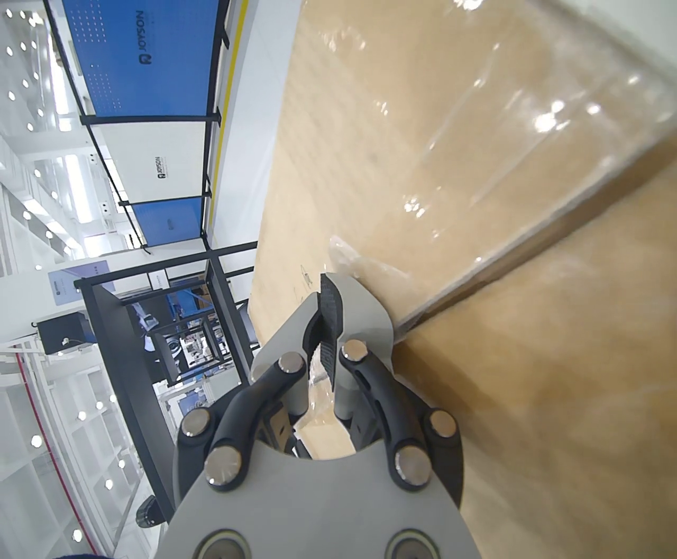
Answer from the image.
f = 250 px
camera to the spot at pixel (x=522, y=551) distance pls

2.9 inches

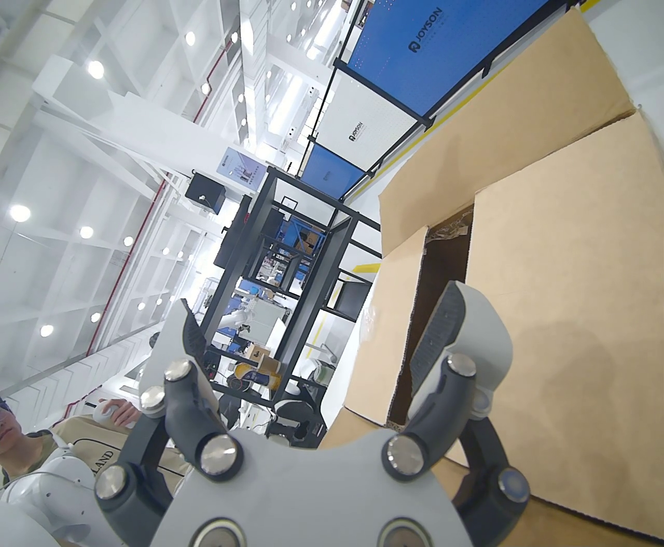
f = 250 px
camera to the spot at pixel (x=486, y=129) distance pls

9.3 inches

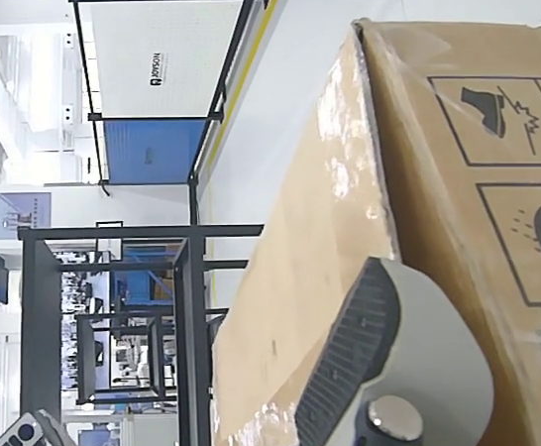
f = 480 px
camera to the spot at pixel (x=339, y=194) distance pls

6.3 inches

